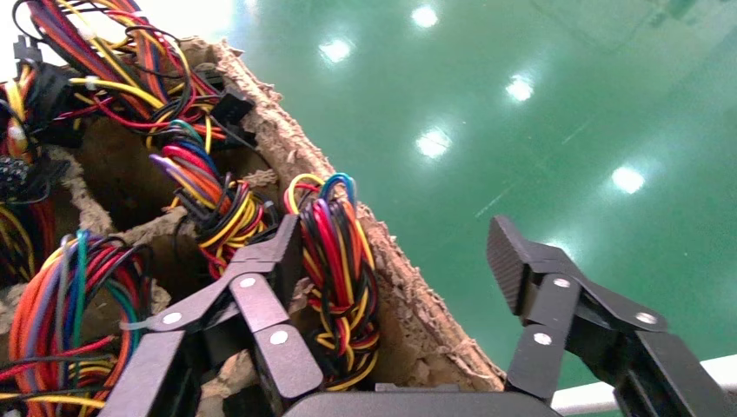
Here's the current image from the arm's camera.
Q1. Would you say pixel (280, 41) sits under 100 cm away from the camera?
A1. no

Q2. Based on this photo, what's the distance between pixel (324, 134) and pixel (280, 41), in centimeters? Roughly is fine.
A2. About 60 cm.

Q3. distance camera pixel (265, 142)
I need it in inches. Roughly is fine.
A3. It's about 9 in away.

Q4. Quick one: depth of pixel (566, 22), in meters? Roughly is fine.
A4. Roughly 2.15 m.

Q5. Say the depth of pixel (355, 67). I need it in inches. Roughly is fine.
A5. 67 in.

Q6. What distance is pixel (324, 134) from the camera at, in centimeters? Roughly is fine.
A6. Depth: 148 cm.

